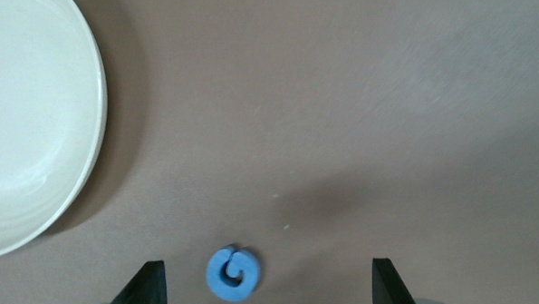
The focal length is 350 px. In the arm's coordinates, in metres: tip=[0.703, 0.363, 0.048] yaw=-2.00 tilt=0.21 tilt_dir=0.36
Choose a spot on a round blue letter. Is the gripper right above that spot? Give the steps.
Round blue letter: pixel (234, 273)
Spot straight below the gripper: (287, 236)
Offset right in the image ≈ -0.032 m
Offset up in the image ≈ -0.021 m
Image right, in the arm's axes = (cos(yaw), sin(yaw)) = (cos(-2.00), sin(-2.00)) = (-0.416, -0.909)
Image up, in the arm's axes = (-sin(yaw), cos(yaw)) = (0.909, -0.416)
Move = offset right × image right + offset up × image up = -0.032 × (-0.416, -0.909) + (-0.021) × (0.909, -0.416) = (-0.006, 0.038) m
Goal = tip + move = (0.703, 0.363) + (-0.006, 0.038) = (0.697, 0.401) m
Length of the move = √((-0.006)² + 0.038²) = 0.038 m
Lined up (within 0.02 m)? 0.038 ≥ 0.02, so no
